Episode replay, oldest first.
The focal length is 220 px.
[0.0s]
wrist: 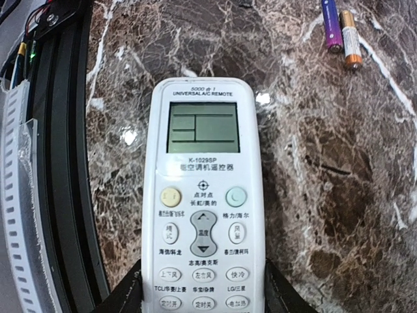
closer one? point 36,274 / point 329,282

point 329,282

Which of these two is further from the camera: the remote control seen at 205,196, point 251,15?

point 251,15

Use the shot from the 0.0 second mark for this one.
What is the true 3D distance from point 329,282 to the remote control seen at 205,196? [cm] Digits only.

8.3

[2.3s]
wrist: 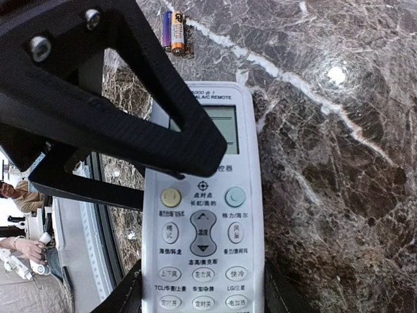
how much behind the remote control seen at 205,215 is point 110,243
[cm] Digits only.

15.4

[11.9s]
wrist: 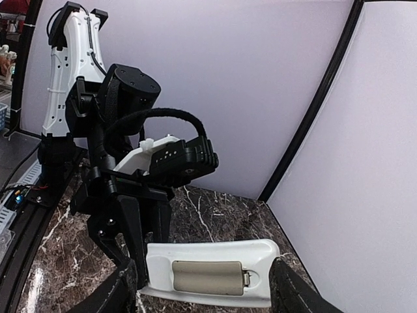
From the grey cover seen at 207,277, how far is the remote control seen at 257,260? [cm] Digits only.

3.8

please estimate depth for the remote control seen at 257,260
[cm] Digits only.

12.7

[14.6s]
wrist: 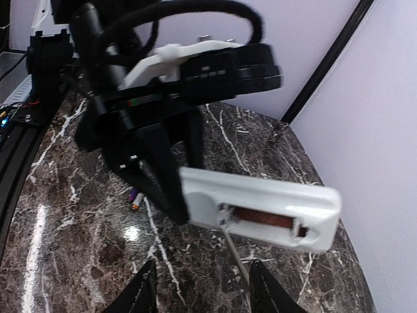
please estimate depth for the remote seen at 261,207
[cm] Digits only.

13.1

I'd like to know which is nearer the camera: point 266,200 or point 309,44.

point 266,200

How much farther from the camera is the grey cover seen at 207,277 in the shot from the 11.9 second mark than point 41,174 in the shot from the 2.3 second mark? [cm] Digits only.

5.1

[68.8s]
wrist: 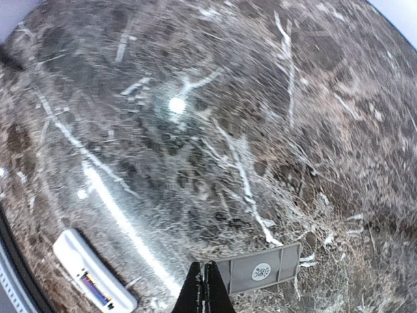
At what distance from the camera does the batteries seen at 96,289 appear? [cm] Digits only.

21.9

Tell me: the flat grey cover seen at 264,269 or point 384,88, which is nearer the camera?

flat grey cover seen at 264,269

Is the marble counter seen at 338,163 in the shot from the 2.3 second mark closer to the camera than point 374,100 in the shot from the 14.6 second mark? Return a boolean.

true

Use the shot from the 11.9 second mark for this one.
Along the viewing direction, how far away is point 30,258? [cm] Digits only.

30.0

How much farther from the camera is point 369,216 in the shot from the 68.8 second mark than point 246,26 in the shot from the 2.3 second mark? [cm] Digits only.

8.6

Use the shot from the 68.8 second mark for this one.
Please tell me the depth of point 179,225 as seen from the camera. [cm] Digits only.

23.4

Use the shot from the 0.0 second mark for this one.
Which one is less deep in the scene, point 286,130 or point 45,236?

point 286,130

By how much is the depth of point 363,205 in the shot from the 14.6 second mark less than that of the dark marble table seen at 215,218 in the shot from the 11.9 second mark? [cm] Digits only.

18.1

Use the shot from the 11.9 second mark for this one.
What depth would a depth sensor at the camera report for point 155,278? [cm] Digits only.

15.9

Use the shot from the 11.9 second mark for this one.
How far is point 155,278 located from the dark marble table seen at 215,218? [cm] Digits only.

51.4

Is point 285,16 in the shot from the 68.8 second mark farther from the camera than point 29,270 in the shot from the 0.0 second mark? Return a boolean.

true

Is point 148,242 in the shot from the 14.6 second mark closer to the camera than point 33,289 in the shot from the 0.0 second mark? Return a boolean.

false

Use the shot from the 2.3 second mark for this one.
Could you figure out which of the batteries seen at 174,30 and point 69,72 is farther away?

batteries seen at 174,30

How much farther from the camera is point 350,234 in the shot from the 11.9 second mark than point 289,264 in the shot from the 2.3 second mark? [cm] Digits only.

41.5

